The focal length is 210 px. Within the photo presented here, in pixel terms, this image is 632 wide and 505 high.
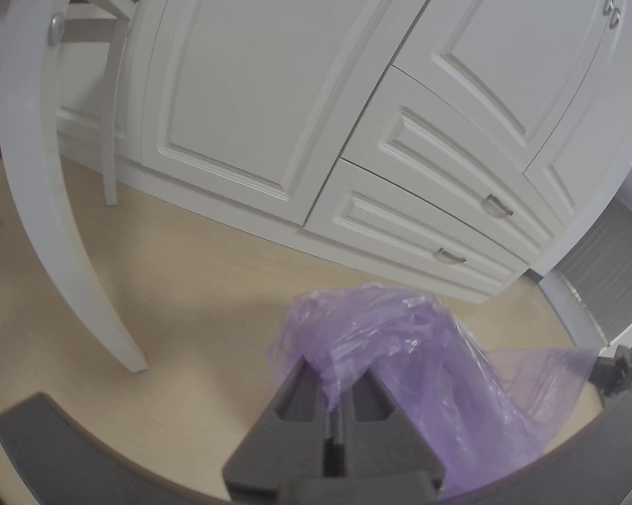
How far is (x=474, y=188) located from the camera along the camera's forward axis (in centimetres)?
37.9

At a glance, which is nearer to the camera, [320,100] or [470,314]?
[320,100]

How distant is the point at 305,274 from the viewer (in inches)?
19.78

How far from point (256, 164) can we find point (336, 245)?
26.2 cm

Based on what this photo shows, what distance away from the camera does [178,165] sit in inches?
15.09

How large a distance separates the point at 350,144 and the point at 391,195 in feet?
0.460

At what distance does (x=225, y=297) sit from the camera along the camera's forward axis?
1.251ft

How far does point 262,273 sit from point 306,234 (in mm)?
134

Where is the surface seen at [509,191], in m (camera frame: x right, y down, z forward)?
(0.454, -0.135, 0.370)

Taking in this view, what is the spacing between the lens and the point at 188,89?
0.922ft

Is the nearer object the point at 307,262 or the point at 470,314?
the point at 307,262

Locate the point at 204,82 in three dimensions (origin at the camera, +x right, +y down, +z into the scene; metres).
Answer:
(-0.198, -0.284, 0.275)

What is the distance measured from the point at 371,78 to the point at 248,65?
202mm

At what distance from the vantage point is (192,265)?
15.45 inches

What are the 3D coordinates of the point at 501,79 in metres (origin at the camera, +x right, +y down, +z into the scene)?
(0.333, -0.305, 0.221)

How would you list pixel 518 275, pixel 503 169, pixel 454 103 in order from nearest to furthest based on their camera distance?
pixel 454 103 < pixel 503 169 < pixel 518 275

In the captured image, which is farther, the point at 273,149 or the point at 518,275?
the point at 518,275

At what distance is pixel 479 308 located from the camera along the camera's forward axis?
0.714 meters

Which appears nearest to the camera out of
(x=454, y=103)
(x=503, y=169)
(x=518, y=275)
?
(x=454, y=103)

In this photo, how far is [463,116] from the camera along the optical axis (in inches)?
11.22

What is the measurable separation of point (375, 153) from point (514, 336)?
0.996m

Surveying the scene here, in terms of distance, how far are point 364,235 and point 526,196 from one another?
1.445 feet

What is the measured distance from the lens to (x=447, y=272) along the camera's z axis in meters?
0.572
